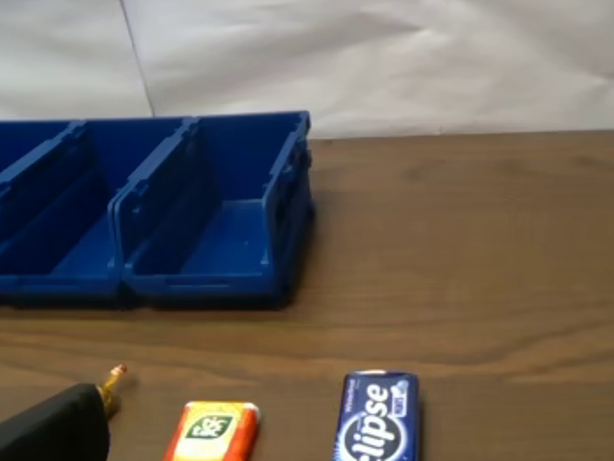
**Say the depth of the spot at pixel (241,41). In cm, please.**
57.4

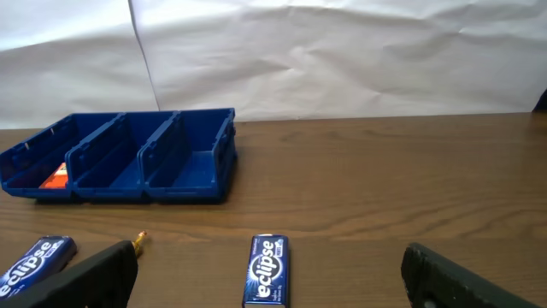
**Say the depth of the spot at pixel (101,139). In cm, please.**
41.5

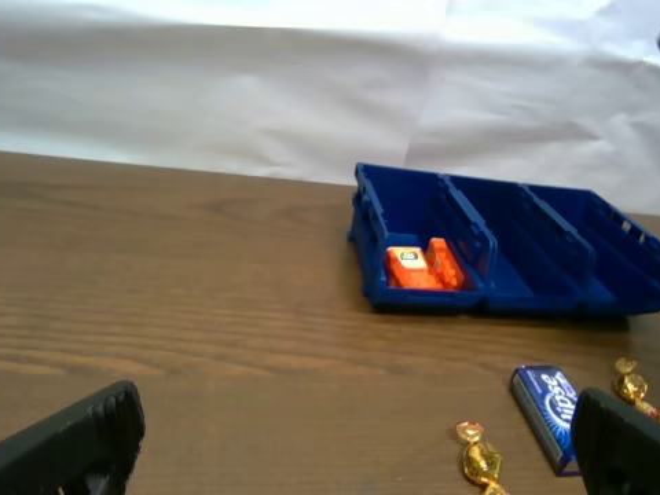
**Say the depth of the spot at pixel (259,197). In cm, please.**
56.0

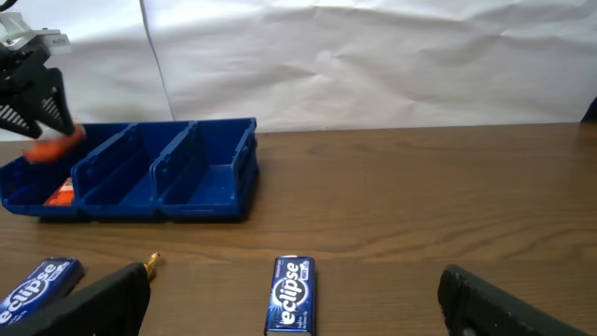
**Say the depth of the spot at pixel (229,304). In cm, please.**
28.3

